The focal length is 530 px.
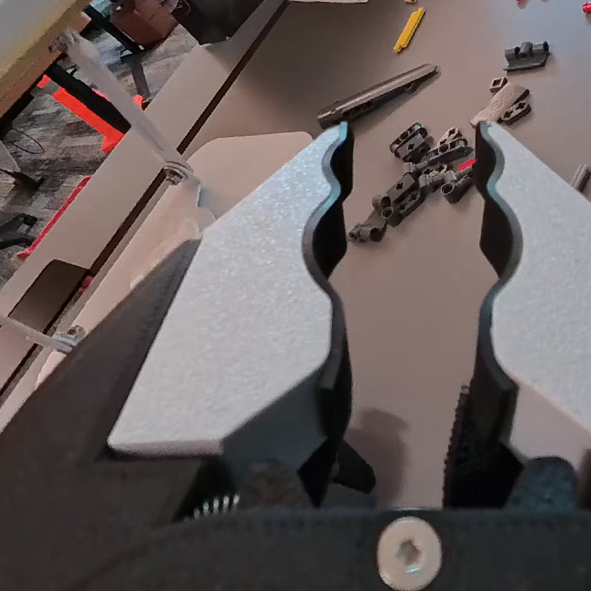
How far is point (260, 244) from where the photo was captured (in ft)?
0.31

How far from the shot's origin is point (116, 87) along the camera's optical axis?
1.158 ft

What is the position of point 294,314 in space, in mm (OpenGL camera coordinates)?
(1, -2, -83)

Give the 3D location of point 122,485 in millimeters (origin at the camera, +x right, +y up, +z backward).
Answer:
(-17, -19, -69)

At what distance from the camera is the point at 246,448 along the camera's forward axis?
72 millimetres

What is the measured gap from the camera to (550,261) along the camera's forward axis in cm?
8.2

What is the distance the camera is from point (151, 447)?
0.237 ft

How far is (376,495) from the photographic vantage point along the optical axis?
8.41 inches

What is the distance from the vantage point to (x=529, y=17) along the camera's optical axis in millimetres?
272

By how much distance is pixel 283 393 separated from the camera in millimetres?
73

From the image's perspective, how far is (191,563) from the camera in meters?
0.06
